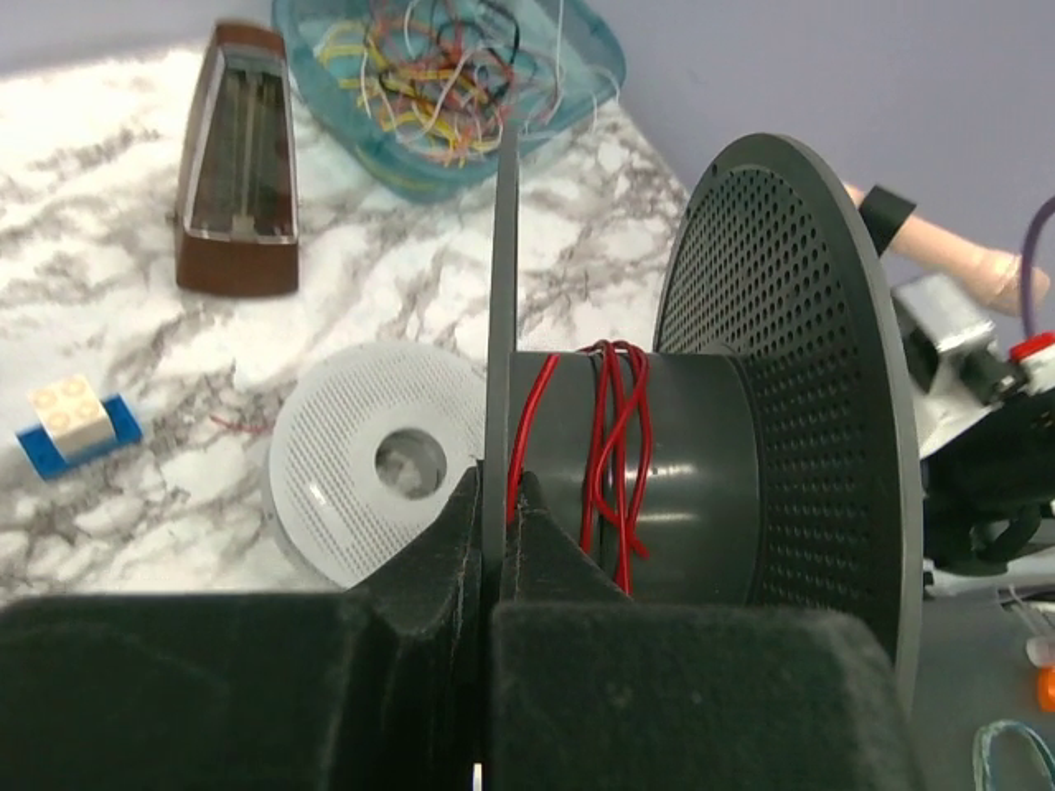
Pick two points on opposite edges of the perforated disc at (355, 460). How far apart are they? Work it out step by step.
Physical span ≈ 18.8 cm
Endpoints: (284, 532), (459, 358)
Apparent span = √((459 - 284)² + (532 - 358)²) = 247 px
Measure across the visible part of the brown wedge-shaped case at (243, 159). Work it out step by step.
Physical span ≈ 7.7 cm
Endpoints: (182, 159), (294, 159)
Apparent span = 294 - 182 = 112 px
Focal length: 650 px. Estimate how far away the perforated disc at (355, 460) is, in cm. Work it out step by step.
Distance = focal length · physical span / apparent span = 650 · 18.8 / 247 = 49.5 cm
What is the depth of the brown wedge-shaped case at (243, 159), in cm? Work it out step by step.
Distance = focal length · physical span / apparent span = 650 · 7.7 / 112 = 44.7 cm
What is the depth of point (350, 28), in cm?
65.2
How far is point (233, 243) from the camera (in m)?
0.475
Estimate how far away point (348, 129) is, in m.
0.553
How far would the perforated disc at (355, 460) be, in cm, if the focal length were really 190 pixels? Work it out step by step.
Distance = focal length · physical span / apparent span = 190 · 18.8 / 247 = 14.5 cm
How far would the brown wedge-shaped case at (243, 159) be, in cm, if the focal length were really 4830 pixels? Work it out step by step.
Distance = focal length · physical span / apparent span = 4830 · 7.7 / 112 = 332.1 cm
